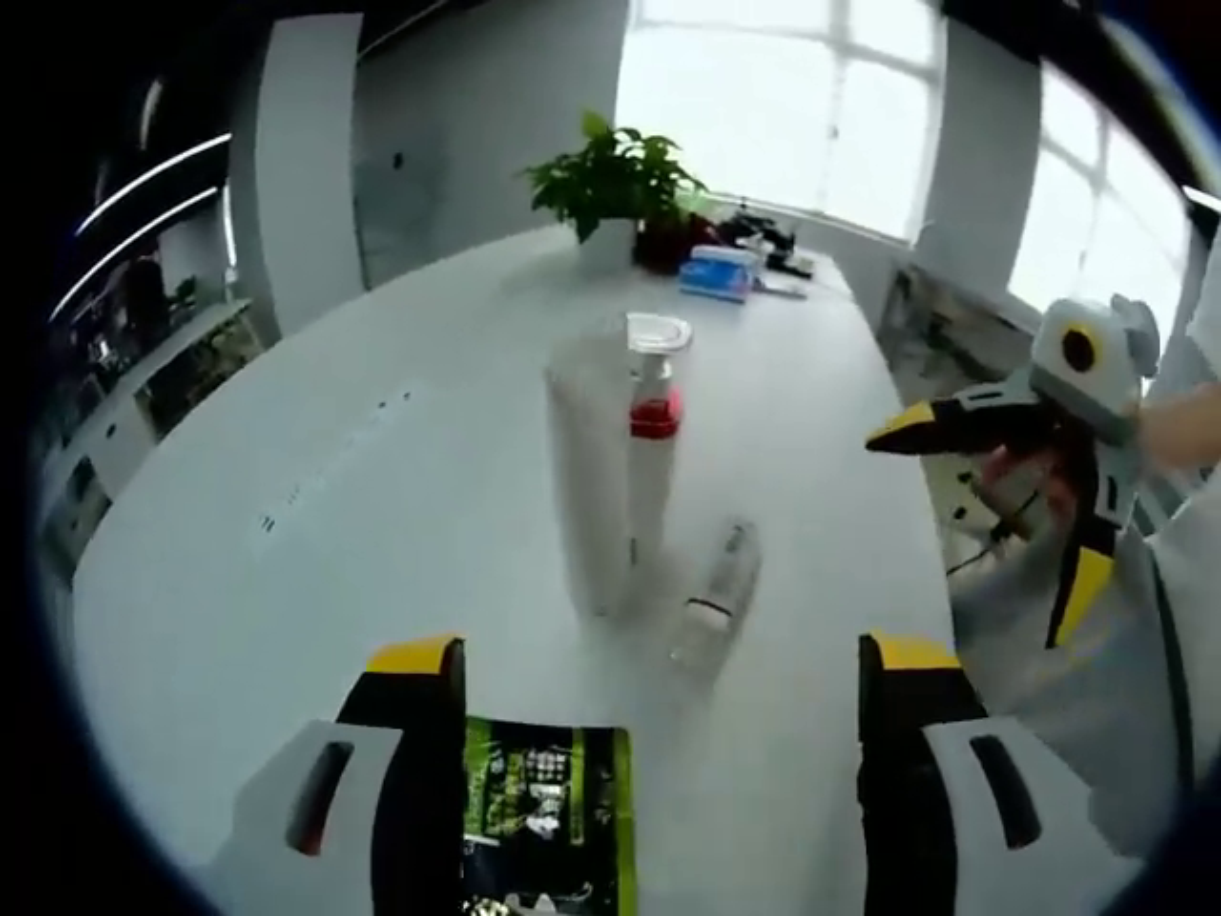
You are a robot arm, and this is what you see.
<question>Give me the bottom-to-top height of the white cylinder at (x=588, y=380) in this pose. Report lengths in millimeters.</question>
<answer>183 mm.</answer>
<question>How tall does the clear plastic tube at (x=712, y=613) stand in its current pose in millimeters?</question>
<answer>31 mm.</answer>
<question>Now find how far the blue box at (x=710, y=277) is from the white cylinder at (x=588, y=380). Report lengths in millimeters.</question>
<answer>691 mm.</answer>
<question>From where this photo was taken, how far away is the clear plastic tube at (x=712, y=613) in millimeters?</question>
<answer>222 mm.</answer>
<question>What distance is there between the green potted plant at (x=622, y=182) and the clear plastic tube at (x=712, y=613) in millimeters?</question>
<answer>812 mm.</answer>
